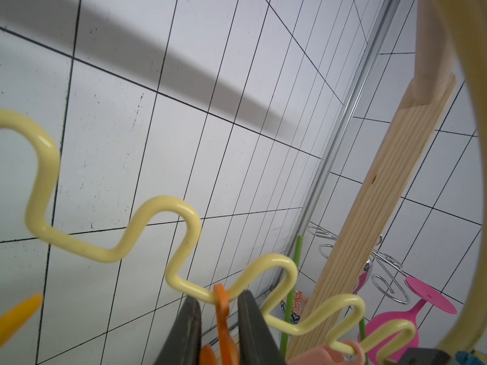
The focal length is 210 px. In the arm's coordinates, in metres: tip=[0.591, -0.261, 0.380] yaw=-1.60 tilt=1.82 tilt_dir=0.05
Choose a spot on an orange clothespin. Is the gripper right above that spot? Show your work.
Orange clothespin: at (223, 318)
Where the gripper would land: (215, 299)
Gap right in the picture ≈ 0.003 m
Gap up in the picture ≈ -0.010 m
Picture right, in the arm's axes = (cos(yaw), sin(yaw)) = (cos(-1.60), sin(-1.60)) = (-0.029, -1.000)
Picture up, in the arm's axes = (-sin(yaw), cos(yaw)) = (1.000, -0.029)
Move = gap right * picture right + gap up * picture up = 0.003 * (-0.029, -1.000) + (-0.010) * (1.000, -0.029) = (-0.010, -0.003) m
Goal = tip + move = (0.591, -0.261) + (-0.010, -0.003) = (0.581, -0.264) m
Length of the move = sqrt((-0.010)^2 + (-0.003)^2) = 0.010 m
Lined up (within 0.02 m)? 0.010 < 0.02, so yes
